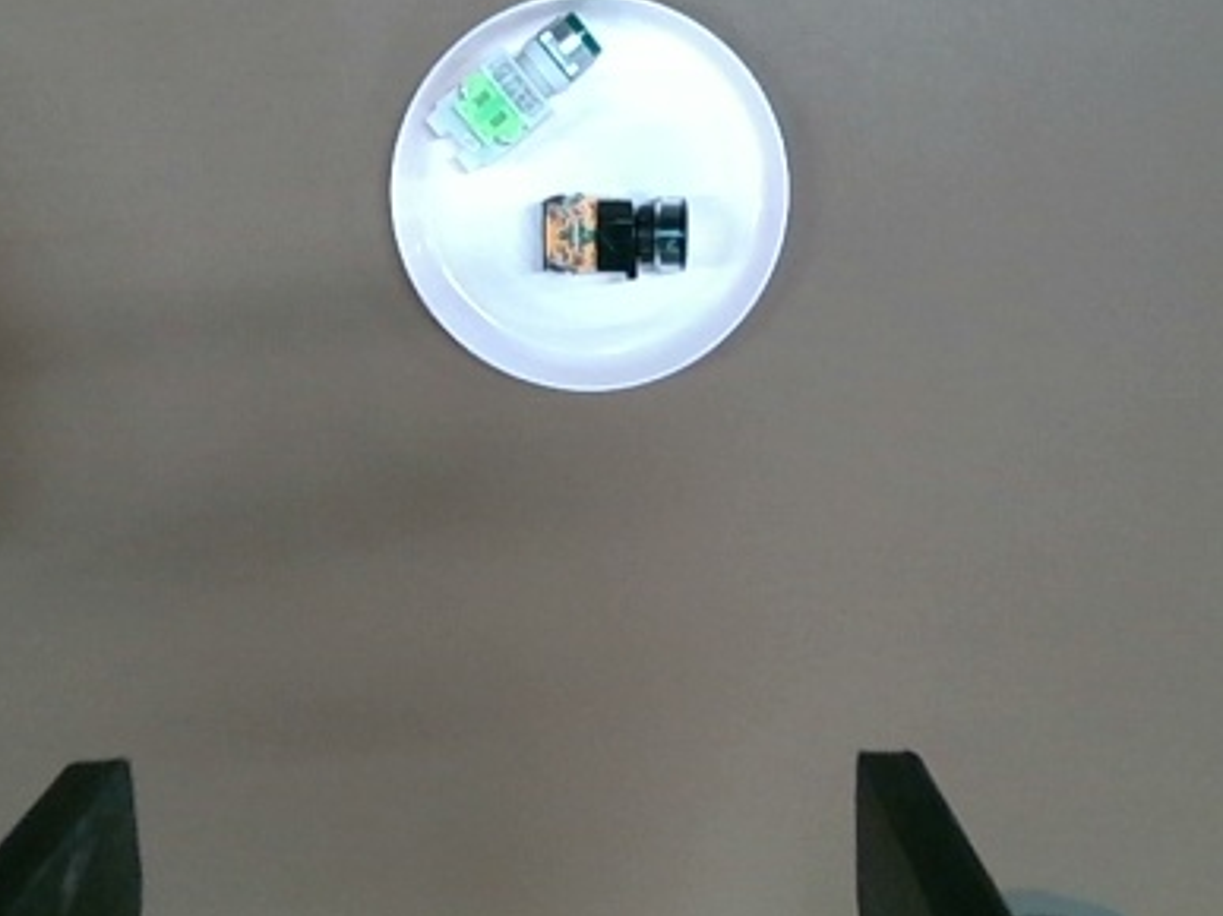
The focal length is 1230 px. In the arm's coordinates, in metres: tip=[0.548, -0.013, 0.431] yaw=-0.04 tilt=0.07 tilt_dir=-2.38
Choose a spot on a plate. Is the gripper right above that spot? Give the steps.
Plate: pixel (671, 121)
Going straight down, the gripper lands at: (589, 308)
Error right in the image ≈ 0.040 m
Error up in the image ≈ 0.088 m
Image right, in the arm's axes = (cos(yaw), sin(yaw)) = (cos(-0.04), sin(-0.04)) = (0.999, -0.040)
Image up, in the arm's axes = (-sin(yaw), cos(yaw)) = (0.040, 0.999)
Move = error right × image right + error up × image up = 0.040 × (0.999, -0.040) + 0.088 × (0.040, 0.999) = (0.043, 0.086) m
Goal = tip + move = (0.548, -0.013) + (0.043, 0.086) = (0.591, 0.073) m
Length of the move = √(0.043² + 0.086²) = 0.096 m
Lined up (within 0.02 m)? 0.096 ≥ 0.02, so no
